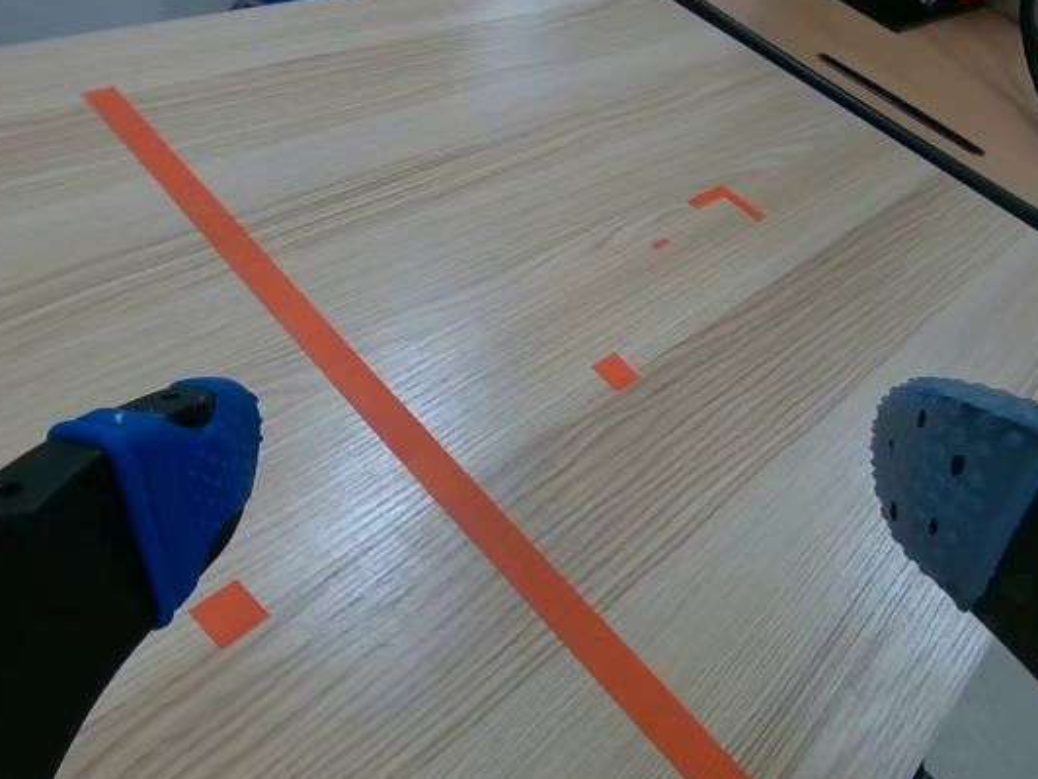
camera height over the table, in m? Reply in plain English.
The camera is at 0.277 m.
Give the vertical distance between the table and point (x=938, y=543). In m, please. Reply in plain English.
Its height is 0.202 m.
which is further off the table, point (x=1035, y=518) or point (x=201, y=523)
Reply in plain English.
It's point (x=1035, y=518).
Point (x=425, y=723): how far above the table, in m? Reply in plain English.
It's 0.000 m up.
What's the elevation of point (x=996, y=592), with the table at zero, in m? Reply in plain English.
It's 0.207 m up.
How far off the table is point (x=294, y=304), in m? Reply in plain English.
It's 0.000 m up.
